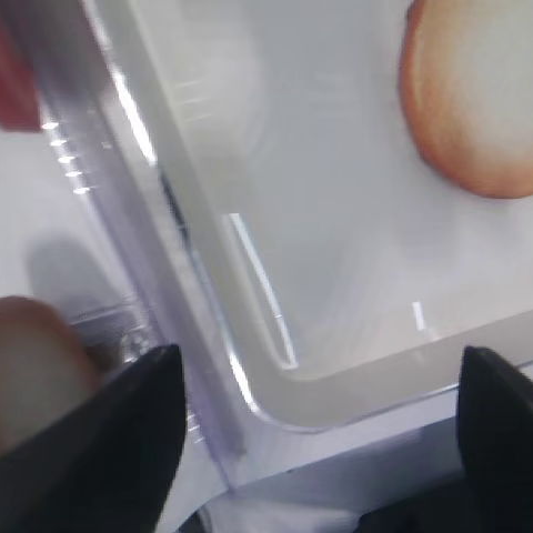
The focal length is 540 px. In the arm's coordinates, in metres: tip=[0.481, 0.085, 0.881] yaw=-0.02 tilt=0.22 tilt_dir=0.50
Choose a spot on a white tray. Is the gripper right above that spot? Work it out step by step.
White tray: pixel (358, 269)
Spot straight below the gripper: (270, 244)
Offset right in the image ≈ 0.036 m
Offset up in the image ≈ -0.013 m
Image right, in the arm's axes = (cos(yaw), sin(yaw)) = (cos(-0.02), sin(-0.02)) = (1.000, -0.020)
Image up, in the arm's axes = (-sin(yaw), cos(yaw)) = (0.020, 1.000)
Move = offset right * image right + offset up * image up = 0.036 * (1.000, -0.020) + (-0.013) * (0.020, 1.000) = (0.036, -0.014) m
New position = tip + move = (0.481, 0.085) + (0.036, -0.014) = (0.517, 0.071) m
Distance to move = sqrt(0.036^2 + (-0.014)^2) = 0.039 m
Lined up (within 0.02 m)? 0.039 >= 0.02, so no
